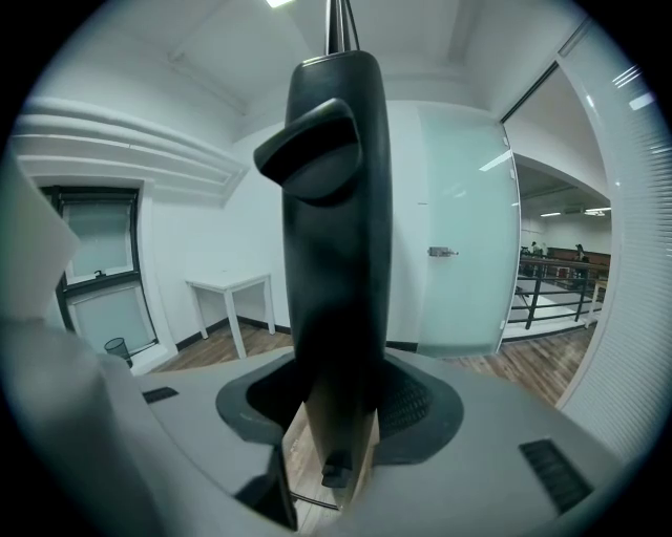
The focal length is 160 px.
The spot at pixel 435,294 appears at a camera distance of 133.5 cm.
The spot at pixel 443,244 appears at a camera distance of 124.6 cm.
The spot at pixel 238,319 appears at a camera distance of 210.2 cm.
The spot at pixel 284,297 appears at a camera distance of 179.4 cm.
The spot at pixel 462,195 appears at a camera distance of 111.9 cm.
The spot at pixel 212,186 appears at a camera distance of 165.1 cm.
